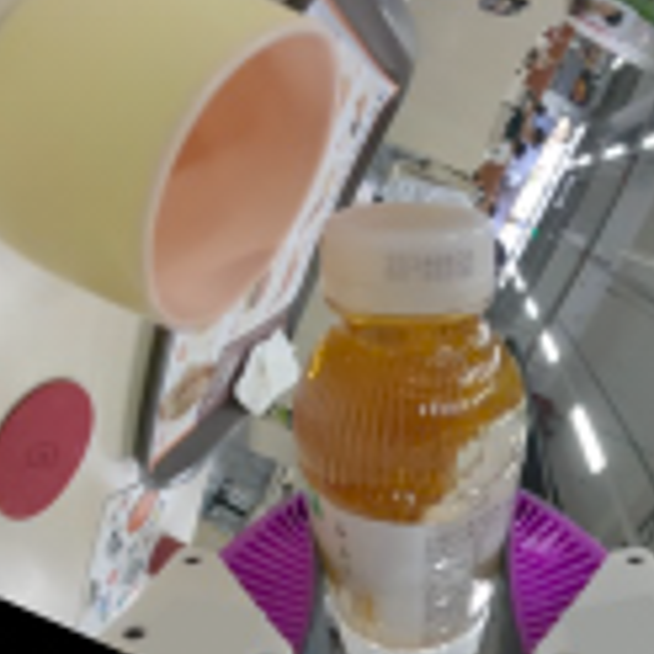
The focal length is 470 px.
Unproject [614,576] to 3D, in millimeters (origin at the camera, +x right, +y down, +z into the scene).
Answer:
(61, 58, 78)

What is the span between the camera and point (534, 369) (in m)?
7.341

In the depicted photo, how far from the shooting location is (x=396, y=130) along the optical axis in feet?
2.041

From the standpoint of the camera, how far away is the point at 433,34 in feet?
1.810

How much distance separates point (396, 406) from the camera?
0.085 metres

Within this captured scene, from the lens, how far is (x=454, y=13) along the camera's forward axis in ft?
1.746

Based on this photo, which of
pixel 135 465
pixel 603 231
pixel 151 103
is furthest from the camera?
pixel 603 231

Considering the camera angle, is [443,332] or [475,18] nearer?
[443,332]

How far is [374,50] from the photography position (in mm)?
344

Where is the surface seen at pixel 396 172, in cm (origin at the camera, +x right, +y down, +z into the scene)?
(37.1, -87.5, 252.0)

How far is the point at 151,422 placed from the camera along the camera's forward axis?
0.308 metres

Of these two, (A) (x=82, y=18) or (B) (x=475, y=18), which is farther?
(B) (x=475, y=18)

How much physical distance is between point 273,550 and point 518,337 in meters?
8.224

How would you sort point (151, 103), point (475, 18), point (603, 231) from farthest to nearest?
point (603, 231) > point (475, 18) > point (151, 103)

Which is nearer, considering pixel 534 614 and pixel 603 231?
pixel 534 614

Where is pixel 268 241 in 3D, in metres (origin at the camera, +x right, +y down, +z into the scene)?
(-0.020, -0.028, 0.150)

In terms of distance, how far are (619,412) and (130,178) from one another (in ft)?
18.918

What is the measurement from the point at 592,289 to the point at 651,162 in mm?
2319

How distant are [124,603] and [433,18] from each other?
855 millimetres

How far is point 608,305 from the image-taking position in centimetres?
577.1

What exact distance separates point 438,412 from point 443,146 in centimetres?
62.4

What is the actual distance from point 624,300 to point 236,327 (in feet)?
21.197

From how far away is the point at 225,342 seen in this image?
1.299ft
